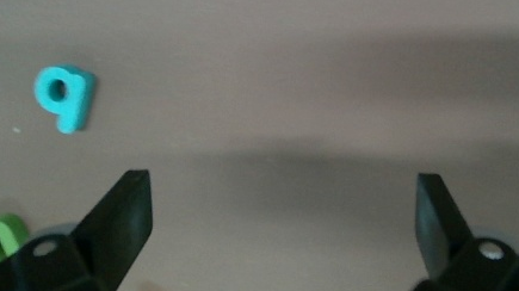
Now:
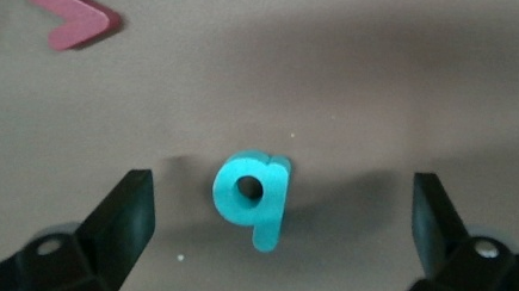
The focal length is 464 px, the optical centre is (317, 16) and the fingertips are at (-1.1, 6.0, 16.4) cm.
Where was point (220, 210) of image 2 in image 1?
[37, 99]
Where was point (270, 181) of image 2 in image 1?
[72, 85]
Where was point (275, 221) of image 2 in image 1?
[72, 112]
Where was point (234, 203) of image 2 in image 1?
[48, 96]
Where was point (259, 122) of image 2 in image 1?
[78, 46]
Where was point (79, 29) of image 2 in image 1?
out of view
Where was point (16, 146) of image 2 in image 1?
out of view
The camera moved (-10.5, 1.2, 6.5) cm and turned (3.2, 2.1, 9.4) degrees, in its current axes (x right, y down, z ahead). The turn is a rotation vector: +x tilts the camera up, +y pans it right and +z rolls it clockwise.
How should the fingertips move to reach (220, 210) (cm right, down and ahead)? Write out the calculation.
In image 1: (37, 99)
Lens distortion: small
Corrected for the turn = (37, 99) rotated by (-3.2, -2.1, -9.4) degrees = (29, 176)
Parallax in x = 29 - 220 = -191 px
Pixels from centre = 29 - 317 = -288 px
Depth = (focal length × move right - pixels from centre × move ahead) / parallax = (464 × (-10.5) - (-288) × 6.5) / (-191) = (-4872 - (-1872)) / (-191) = -3000 / (-191) = 15.7 cm
Right of the camera = (x - centre x) × depth / focal length = (220 - 317) × 15.7 / 464 = -3.3 cm
Down from the camera = (y - centre y) × depth / focal length = (210 - 16) × 15.7 / 464 = 6.6 cm
Offset = (right, down, depth) - fingertips = (-3.3, 6.6, 15.7) - (-1.1, 6.0, 16.4) = (-2.2, 0.6, -0.7) cm
Between the fingers? maybe
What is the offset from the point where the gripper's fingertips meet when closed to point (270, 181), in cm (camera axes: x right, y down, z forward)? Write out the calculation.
In image 1: (72, 85)
Lens distortion: small
Corrected for the turn = (72, 85) rotated by (-3.2, -2.1, -9.4) degrees = (64, 155)
Parallax in x = 64 - 270 = -206 px
Pixels from centre = 64 - 317 = -253 px
Depth = (focal length × move right - pixels from centre × move ahead) / parallax = (464 × (-10.5) - (-253) × 6.5) / (-206) = (-4872 - (-1644.5)) / (-206) = -3227.5 / (-206) = 15.7 cm
Right of the camera = (x - centre x) × depth / focal length = (270 - 317) × 15.7 / 464 = -1.6 cm
Down from the camera = (y - centre y) × depth / focal length = (181 - 16) × 15.7 / 464 = 5.6 cm
Offset = (right, down, depth) - fingertips = (-1.6, 5.6, 15.7) - (-1.1, 6.0, 16.4) = (-0.5, -0.4, -0.7) cm
Between the fingers? yes
